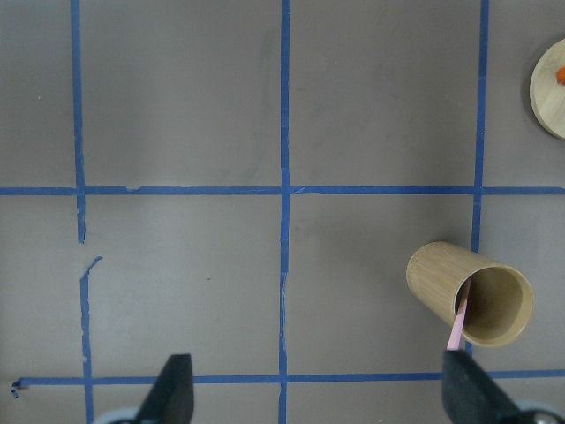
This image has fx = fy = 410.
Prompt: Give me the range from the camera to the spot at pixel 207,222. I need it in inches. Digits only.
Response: 19.4

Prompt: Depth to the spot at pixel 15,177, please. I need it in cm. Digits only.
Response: 48.1

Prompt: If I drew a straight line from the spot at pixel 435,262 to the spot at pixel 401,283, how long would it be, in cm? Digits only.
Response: 7.4

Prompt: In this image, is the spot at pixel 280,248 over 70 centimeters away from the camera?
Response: no

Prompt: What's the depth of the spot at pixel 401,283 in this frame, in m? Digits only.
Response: 0.509

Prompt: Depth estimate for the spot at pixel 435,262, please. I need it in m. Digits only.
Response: 0.445

